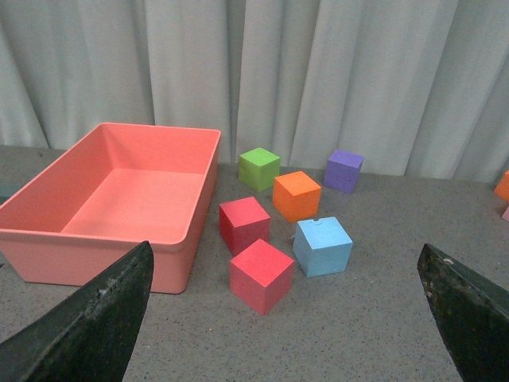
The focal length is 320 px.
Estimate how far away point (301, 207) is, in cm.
55.2
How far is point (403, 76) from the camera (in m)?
0.605
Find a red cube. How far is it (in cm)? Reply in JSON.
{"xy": [260, 270], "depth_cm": 38.8}
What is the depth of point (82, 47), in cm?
65.0
